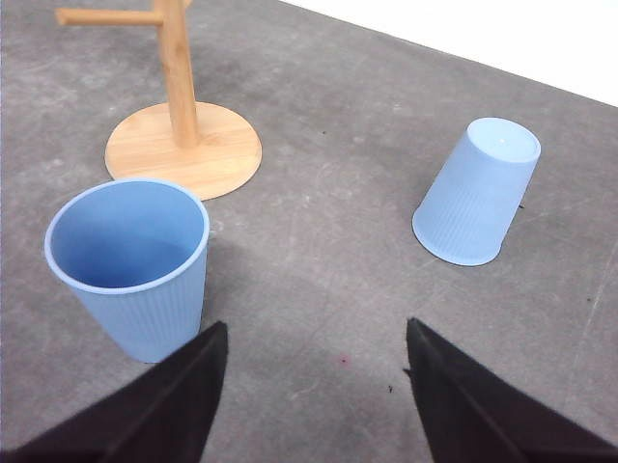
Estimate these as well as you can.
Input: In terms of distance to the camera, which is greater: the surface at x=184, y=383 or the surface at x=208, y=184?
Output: The surface at x=208, y=184.
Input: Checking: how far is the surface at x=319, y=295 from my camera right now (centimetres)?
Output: 35.0 cm.
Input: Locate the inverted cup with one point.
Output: x=479, y=191
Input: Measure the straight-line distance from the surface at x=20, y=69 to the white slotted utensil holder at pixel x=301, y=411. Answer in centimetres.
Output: No white slotted utensil holder in this image.
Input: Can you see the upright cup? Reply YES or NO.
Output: YES.
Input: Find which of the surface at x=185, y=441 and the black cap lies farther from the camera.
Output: Not in view.
